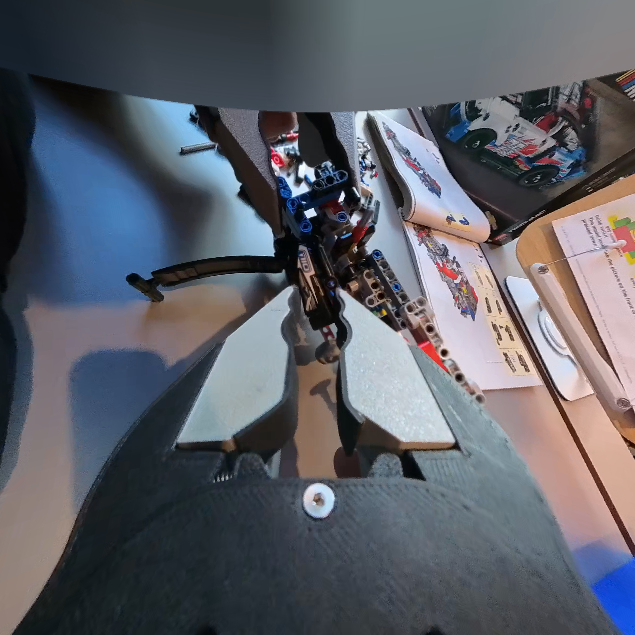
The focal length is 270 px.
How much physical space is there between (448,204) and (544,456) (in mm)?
383

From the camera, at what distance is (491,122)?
509mm

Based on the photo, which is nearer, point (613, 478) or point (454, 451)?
point (454, 451)

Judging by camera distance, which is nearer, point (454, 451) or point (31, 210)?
point (454, 451)

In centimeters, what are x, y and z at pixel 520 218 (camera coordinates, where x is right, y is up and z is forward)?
(35.8, 17.4, 46.9)

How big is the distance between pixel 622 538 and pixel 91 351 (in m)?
0.621

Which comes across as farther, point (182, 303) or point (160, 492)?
point (182, 303)

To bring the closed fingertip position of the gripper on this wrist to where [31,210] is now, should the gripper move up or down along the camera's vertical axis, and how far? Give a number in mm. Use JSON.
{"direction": "up", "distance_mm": 56}

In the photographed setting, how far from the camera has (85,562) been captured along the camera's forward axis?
45mm

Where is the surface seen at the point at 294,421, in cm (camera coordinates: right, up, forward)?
(-0.7, -3.2, 8.1)

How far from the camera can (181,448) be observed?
6.2cm

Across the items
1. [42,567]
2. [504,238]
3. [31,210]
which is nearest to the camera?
[42,567]

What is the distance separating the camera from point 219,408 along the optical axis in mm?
71

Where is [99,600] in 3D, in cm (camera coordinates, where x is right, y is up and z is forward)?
(-3.2, -4.1, 3.9)

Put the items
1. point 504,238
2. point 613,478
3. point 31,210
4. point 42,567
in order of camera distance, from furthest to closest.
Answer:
1. point 504,238
2. point 613,478
3. point 31,210
4. point 42,567

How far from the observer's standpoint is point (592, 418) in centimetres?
43.7

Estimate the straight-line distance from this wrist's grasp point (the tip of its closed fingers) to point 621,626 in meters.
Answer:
0.359

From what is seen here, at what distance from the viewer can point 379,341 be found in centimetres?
9.7

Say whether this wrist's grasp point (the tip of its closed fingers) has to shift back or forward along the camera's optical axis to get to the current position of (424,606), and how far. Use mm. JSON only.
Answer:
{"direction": "back", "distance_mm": 114}

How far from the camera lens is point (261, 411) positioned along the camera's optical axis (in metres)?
0.070

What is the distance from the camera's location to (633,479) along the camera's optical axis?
420 mm

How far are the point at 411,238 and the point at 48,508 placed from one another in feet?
1.371

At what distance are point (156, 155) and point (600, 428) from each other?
715 mm

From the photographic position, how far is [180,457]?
0.199 ft

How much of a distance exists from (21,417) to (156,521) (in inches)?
6.03

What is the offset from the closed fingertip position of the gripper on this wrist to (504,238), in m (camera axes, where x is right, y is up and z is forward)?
(0.366, 0.140, 0.369)

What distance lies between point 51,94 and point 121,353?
225 millimetres
